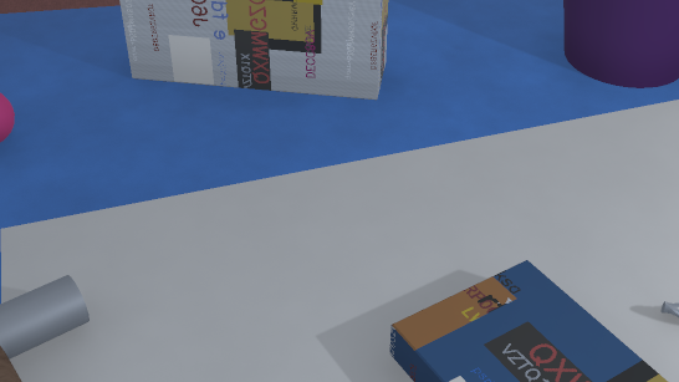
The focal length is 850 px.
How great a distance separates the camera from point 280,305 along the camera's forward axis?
0.47 m

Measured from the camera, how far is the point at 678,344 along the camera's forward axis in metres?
0.44

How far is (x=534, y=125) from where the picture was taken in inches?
23.79

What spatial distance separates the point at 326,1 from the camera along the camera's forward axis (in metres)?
0.59

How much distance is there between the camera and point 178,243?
50.5 cm

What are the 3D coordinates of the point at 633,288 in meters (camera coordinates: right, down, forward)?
(0.165, 0.054, 0.475)

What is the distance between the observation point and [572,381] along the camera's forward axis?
39.5 cm

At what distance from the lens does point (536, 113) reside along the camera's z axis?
616 millimetres

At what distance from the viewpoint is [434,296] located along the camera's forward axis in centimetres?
47.0

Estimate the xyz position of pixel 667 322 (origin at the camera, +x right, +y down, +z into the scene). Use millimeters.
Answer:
(175, 71, 454)

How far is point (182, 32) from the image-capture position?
62.0 centimetres

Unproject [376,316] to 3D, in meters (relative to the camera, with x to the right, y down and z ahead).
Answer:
(0.020, 0.067, 0.458)
